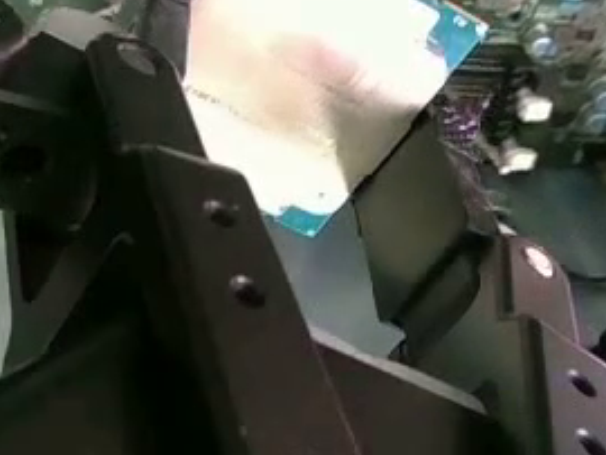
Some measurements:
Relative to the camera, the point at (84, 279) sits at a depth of 0.092 meters.
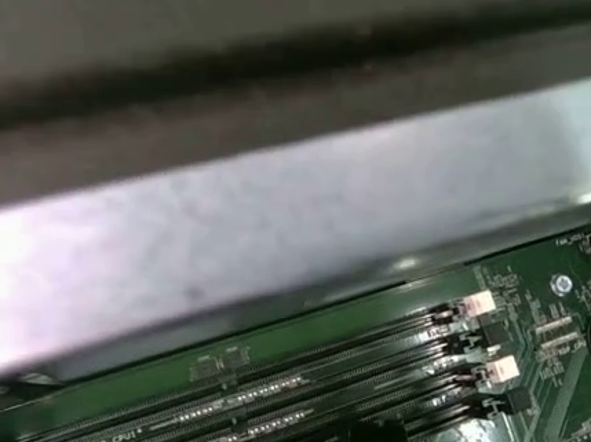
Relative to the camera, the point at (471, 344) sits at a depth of 0.164 meters.
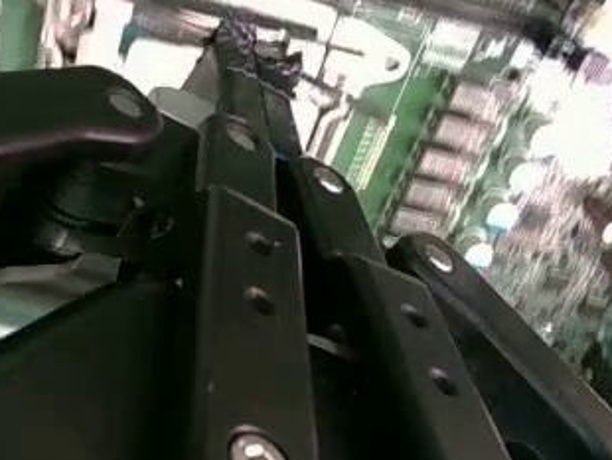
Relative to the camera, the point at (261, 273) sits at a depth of 0.088 meters.
